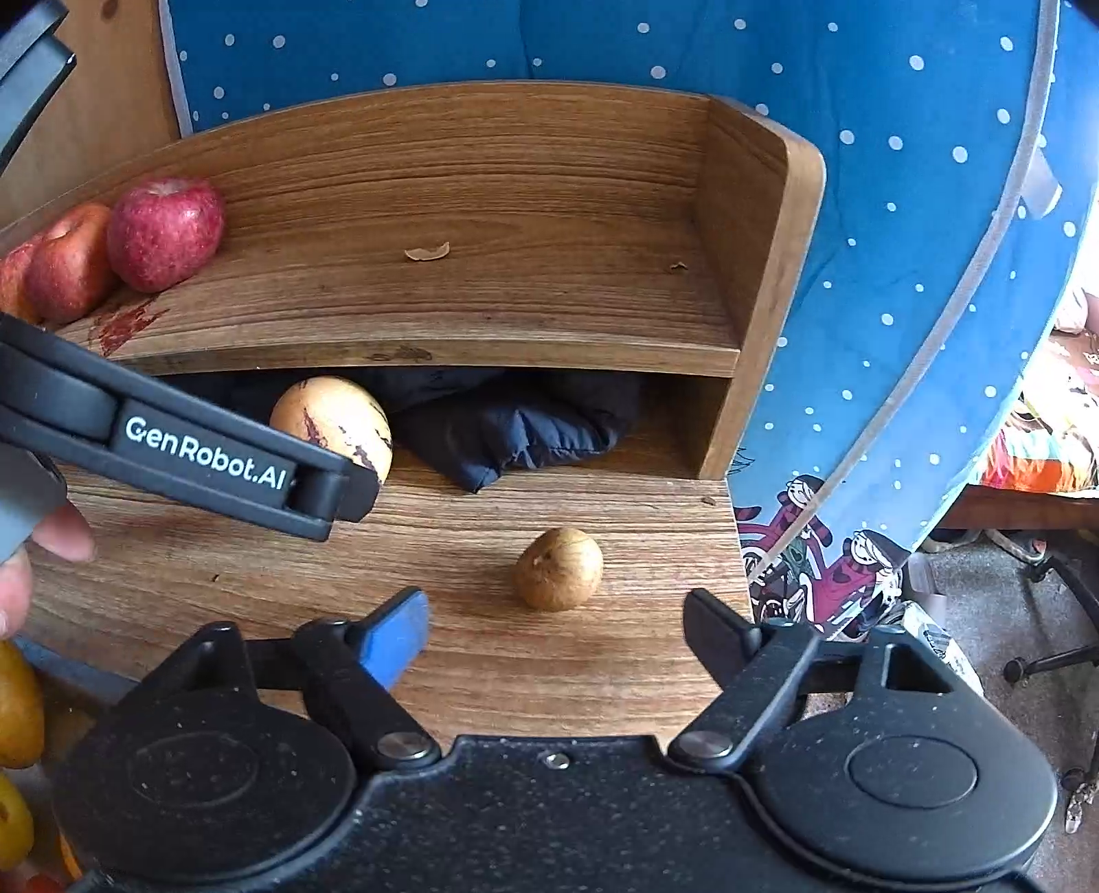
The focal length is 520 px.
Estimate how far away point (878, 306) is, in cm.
21.4
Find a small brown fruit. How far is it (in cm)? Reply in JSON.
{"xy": [558, 571], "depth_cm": 15.7}
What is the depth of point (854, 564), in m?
0.34
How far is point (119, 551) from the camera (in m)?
0.18
